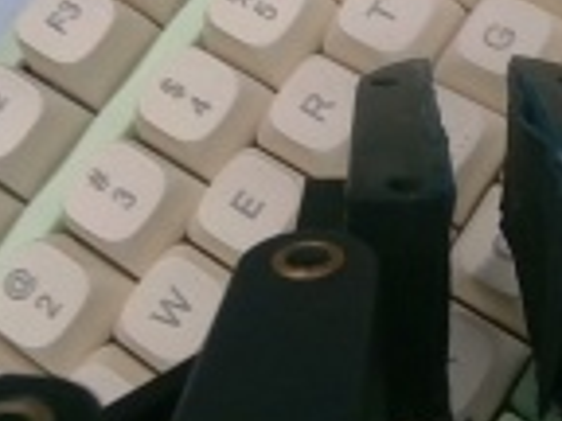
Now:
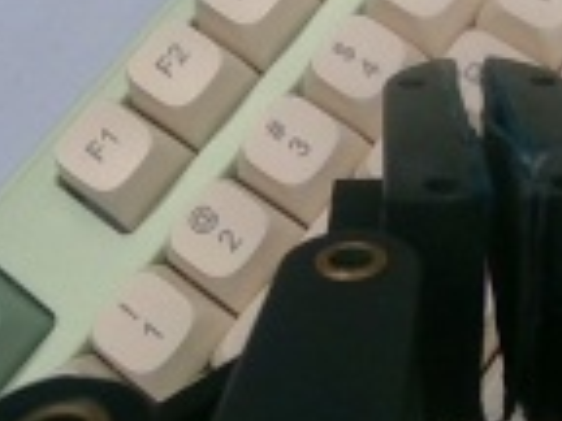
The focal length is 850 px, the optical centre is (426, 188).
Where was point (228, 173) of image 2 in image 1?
[57, 227]
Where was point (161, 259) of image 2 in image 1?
out of view
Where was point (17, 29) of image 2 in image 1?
out of view
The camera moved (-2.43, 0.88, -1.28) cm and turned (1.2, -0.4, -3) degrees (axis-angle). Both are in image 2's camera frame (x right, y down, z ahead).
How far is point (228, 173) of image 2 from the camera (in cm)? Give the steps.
In image 1: (57, 227)
Lens distortion: small
Without the rotation = (57, 227) rotated by (-1.2, 0.4, 3) degrees = (62, 226)
Parallax in x = 62 − 228 = -166 px
Pixels from centre = 62 − 426 = -364 px
Depth = (focal length × move right − pixels from centre × move ahead) / parallax = (850 × (-2.43) − (-364) × (-1.28)) / (-166) = (-2065.5 − 465.92) / (-166) = -2531.42 / (-166) = 15.2 cm
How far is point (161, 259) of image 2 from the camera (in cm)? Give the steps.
In image 1: out of view, so can't triangulate
Depth ≈ 14.6 cm
